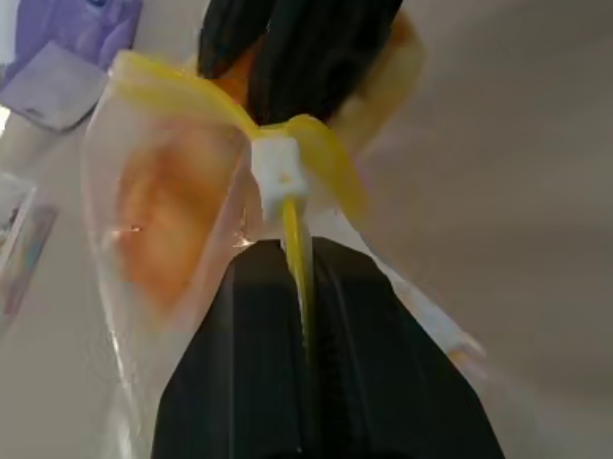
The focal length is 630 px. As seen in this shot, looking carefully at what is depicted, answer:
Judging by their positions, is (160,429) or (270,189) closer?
(160,429)

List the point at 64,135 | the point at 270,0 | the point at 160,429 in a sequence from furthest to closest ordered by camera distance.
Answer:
the point at 64,135 > the point at 270,0 > the point at 160,429

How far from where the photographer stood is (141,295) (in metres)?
0.160

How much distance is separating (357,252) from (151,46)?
348 millimetres

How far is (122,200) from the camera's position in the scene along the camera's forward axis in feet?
0.527

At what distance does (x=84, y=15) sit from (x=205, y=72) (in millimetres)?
287

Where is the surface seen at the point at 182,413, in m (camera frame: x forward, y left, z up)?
(0.065, 0.013, -0.019)

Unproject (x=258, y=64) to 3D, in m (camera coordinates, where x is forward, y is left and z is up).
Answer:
(0.146, 0.011, 0.039)

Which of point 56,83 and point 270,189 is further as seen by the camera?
point 56,83

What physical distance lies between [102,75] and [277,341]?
0.370 metres

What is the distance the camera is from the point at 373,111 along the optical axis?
167 mm

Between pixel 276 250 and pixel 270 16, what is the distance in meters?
0.076

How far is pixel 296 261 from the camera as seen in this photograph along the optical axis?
8.9cm

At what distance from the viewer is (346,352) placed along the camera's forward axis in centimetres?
7.0

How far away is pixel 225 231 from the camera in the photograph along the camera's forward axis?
0.138m

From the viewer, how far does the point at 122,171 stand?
15.9 centimetres

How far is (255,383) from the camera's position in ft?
0.213

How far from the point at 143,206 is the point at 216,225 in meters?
0.028

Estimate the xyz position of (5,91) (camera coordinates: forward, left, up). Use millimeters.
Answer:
(405, 206, 95)

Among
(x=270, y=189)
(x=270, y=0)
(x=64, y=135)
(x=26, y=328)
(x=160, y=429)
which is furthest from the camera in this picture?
(x=64, y=135)

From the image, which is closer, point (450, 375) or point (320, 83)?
point (450, 375)

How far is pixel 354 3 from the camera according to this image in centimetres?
13.9

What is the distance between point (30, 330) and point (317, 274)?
1.070 feet
